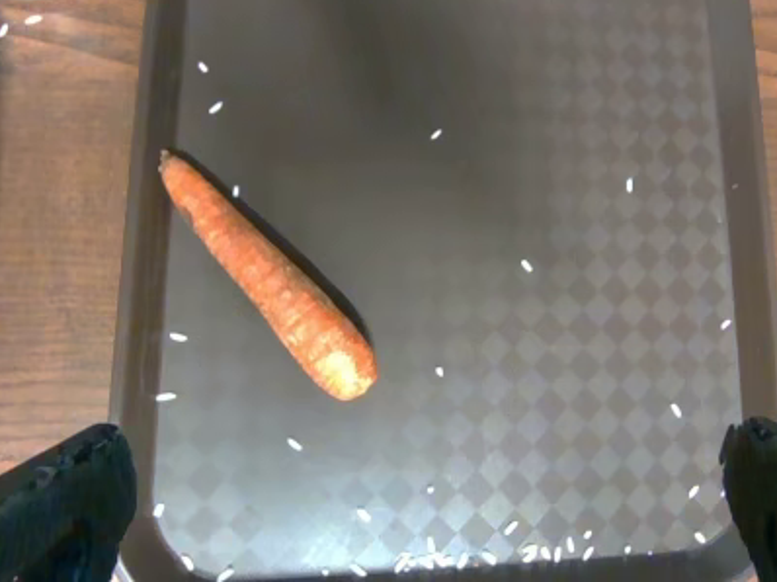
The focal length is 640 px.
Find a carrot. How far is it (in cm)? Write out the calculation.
Position in the image: (317, 334)
Endpoints: (162, 153), (364, 389)
Size in the image = sqrt((364 - 162)^2 + (389 - 153)^2) = 311 px
Physical size: about 13.3 cm
Distance = focal length * physical size / size in the image = 640 * 13.3 / 311 = 27.4 cm
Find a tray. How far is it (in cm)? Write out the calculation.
Position in the image: (448, 67)
Endpoints: (127, 228), (766, 228)
Size in the image = 766 - 127 = 639 px
Physical size: about 31.1 cm
Distance = focal length * physical size / size in the image = 640 * 31.1 / 639 = 31.1 cm
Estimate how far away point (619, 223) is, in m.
0.31
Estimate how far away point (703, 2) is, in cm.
34.8
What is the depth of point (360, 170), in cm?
29.3
